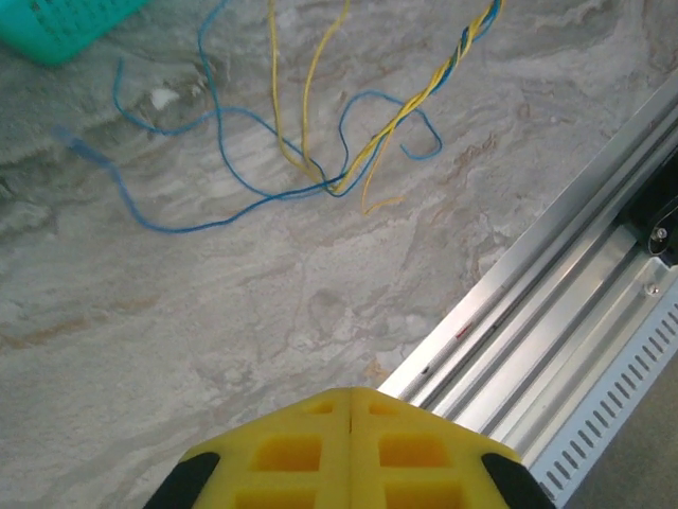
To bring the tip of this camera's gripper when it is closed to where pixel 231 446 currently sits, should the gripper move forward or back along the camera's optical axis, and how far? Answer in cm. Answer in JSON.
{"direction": "back", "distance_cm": 2.7}

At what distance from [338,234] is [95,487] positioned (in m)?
0.247

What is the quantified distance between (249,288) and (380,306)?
0.105 metres

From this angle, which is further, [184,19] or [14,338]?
[184,19]

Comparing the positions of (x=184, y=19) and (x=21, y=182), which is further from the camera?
(x=184, y=19)

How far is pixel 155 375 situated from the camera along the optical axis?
29.9 cm

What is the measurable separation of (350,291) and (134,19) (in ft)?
0.960

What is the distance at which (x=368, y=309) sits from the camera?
0.333 meters

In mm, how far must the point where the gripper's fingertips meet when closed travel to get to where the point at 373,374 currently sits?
239

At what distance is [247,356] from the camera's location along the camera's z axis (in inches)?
12.27

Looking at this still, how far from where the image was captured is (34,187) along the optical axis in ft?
1.017

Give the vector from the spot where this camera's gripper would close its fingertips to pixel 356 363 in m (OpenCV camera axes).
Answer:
(0.008, 0.049, 0.230)

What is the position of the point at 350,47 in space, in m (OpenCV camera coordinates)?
(0.005, -0.189, 0.377)

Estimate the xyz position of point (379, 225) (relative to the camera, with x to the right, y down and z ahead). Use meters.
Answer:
(0.030, -0.025, 0.348)

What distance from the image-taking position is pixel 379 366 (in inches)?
12.82

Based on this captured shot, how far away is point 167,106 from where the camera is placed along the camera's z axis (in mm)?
339

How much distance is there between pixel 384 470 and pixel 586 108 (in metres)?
0.453

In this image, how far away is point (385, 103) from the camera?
0.371 meters

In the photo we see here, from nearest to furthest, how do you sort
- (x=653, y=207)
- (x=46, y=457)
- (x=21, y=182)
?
(x=46, y=457), (x=21, y=182), (x=653, y=207)

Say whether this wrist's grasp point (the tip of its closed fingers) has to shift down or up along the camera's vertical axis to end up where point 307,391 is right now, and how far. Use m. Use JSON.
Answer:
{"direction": "down", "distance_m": 0.068}

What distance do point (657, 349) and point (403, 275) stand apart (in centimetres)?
24.2

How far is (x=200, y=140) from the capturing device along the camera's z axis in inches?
13.30

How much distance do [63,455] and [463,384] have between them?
29.4 cm

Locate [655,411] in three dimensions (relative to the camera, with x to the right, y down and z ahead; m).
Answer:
(0.269, 0.136, 0.356)

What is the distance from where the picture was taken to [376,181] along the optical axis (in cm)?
35.5

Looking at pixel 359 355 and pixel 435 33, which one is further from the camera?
pixel 435 33

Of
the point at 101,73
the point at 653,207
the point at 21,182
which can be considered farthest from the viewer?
the point at 653,207
